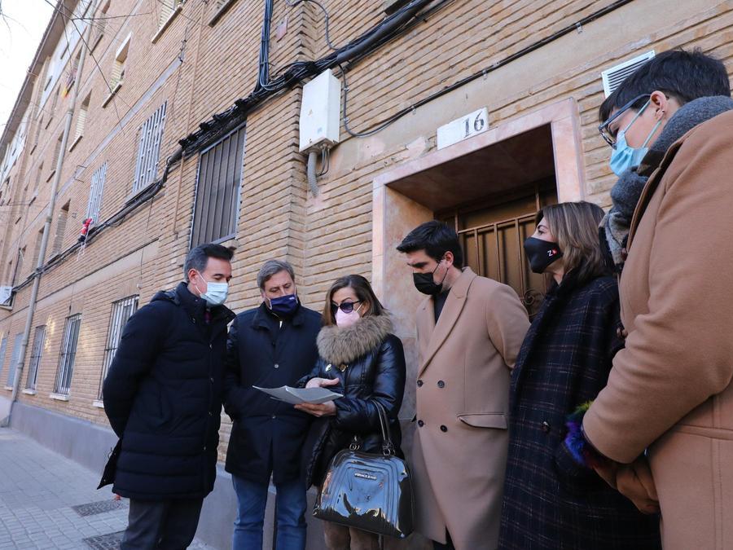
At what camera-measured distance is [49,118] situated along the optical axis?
15.6m

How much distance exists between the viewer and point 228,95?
5.66m

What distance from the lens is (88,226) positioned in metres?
9.39

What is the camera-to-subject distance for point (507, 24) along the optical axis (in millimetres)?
3291

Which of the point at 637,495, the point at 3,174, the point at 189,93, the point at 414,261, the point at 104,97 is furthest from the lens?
the point at 3,174

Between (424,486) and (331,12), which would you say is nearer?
(424,486)

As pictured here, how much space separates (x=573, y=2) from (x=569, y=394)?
2731 millimetres

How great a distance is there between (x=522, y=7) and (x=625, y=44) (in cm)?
84

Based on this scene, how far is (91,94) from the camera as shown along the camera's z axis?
12.1m

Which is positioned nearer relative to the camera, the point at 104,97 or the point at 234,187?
the point at 234,187

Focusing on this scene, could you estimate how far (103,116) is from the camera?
1043cm

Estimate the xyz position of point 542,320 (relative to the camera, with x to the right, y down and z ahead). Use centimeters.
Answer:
(64, 17, 168)

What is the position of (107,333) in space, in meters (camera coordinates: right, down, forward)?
(-4.32, 0.98, 7.33)

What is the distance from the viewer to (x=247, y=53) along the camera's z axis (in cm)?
548

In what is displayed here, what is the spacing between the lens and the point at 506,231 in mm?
3539

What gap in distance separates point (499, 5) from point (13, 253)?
18.9 metres

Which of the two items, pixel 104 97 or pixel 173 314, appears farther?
pixel 104 97

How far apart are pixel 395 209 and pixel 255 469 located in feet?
7.16

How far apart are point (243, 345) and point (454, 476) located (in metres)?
1.53

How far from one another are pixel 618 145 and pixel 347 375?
168 cm

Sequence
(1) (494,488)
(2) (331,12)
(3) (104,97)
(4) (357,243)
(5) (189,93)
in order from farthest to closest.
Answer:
(3) (104,97), (5) (189,93), (2) (331,12), (4) (357,243), (1) (494,488)

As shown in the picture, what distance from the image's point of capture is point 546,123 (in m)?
2.91

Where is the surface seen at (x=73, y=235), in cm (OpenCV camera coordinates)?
(-682, -91, 1019)
